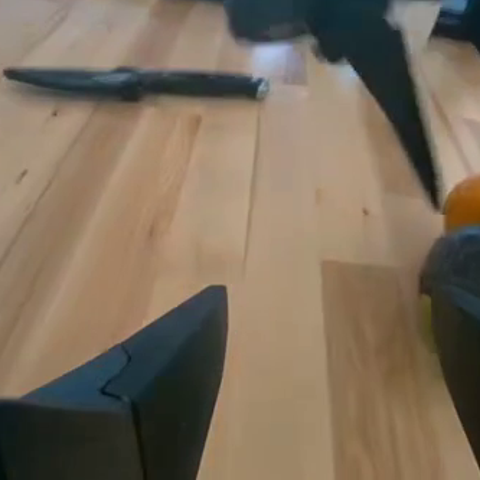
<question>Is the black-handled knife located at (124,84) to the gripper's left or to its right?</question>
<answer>Hmm, left.</answer>
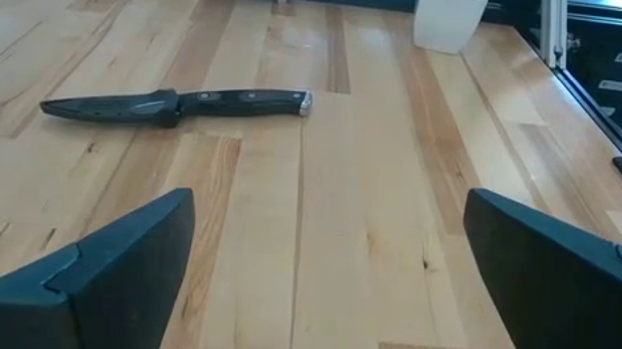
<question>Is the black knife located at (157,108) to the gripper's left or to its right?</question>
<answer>Hmm, left.</answer>
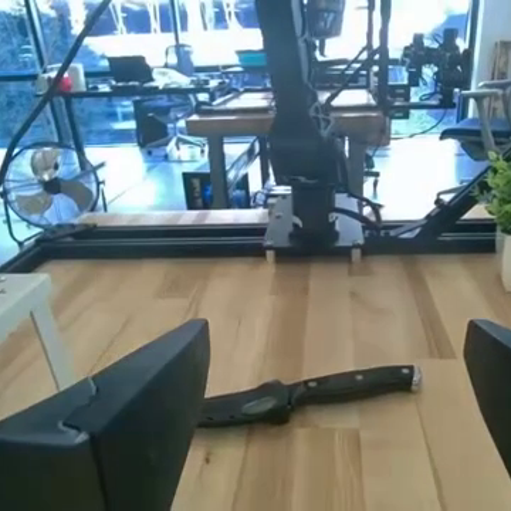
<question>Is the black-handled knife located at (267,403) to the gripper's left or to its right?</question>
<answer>Hmm, left.</answer>
